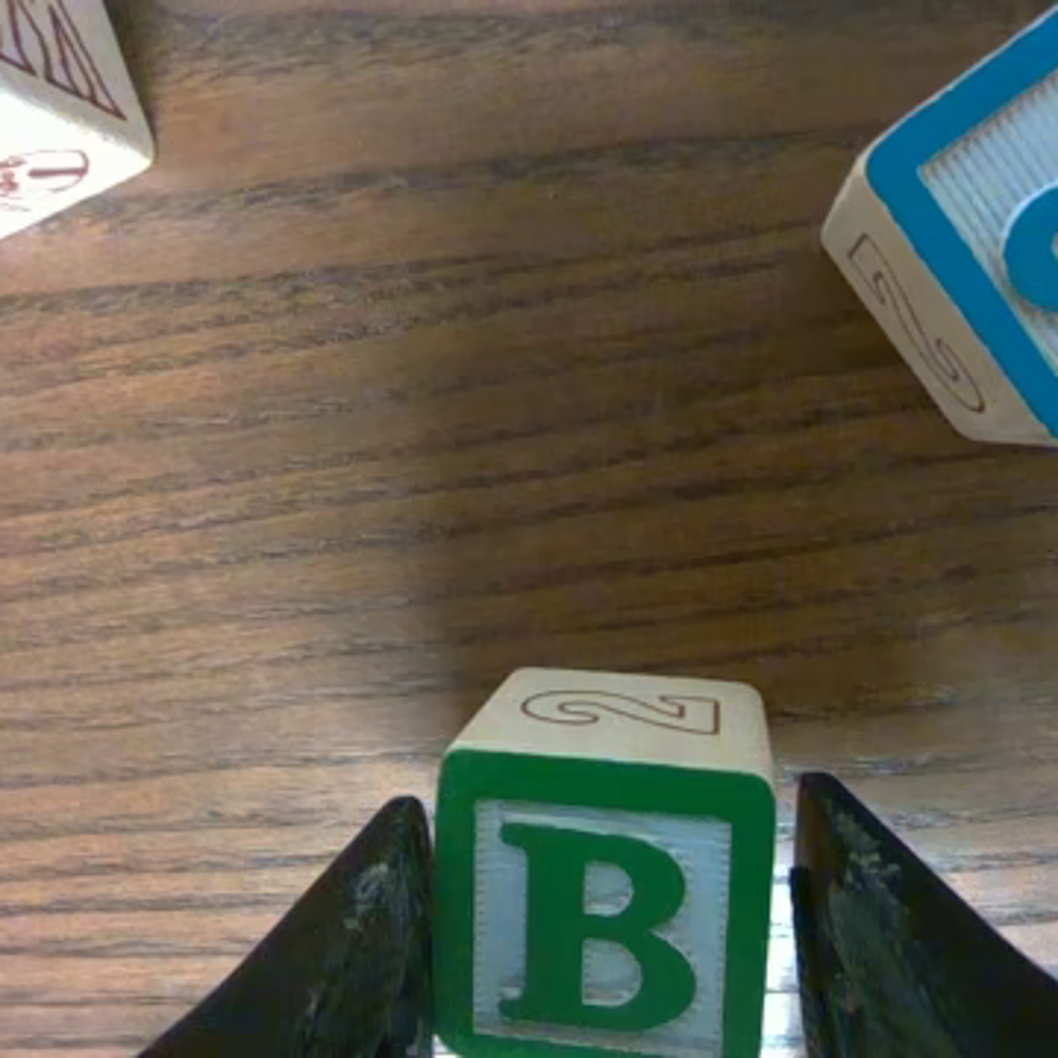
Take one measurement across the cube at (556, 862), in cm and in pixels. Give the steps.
Actual size ≈ 2.9 cm
Edge pixels: (439, 861), (771, 866)
Apparent size = √((771 − 439)² + (866 − 861)²) = 332 px
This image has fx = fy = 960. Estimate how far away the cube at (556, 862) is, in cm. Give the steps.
Distance = focal length × actual size ÷ apparent size = 960 × 2.9 ÷ 332 = 8.4 cm
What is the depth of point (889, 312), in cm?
9.6
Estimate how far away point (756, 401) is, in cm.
10.8
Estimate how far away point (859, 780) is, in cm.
11.0
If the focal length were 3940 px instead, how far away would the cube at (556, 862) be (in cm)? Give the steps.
Distance = focal length × actual size ÷ apparent size = 3940 × 2.9 ÷ 332 = 34.4 cm
